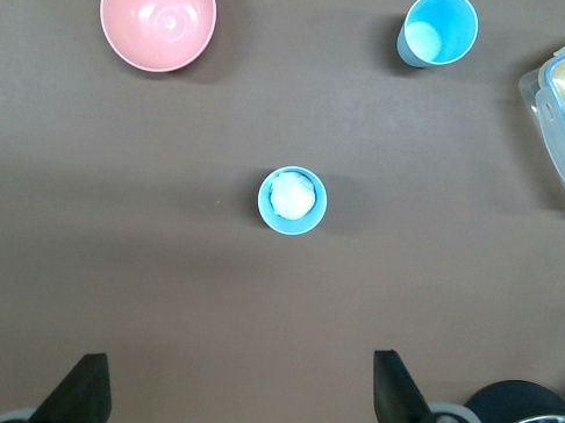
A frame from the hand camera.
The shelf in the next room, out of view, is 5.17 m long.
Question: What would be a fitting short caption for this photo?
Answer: Pastel tableware on a plain surface

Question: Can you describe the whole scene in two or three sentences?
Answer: A plain grey-brown surface is seen from above, with a small blue cup holding something white near the middle. A pink bowl, a larger blue cup and part of a clear container with a blue rim are towards the top and right. Dark gripper parts show along the bottom edge.

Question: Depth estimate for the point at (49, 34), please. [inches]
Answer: 21.8in.

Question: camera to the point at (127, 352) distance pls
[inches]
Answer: 24.3in.

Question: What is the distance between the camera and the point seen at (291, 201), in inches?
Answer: 22.0in.

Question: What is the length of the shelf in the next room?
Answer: 5.17 m

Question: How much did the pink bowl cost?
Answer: The photo can't tell us what the bowl cost.

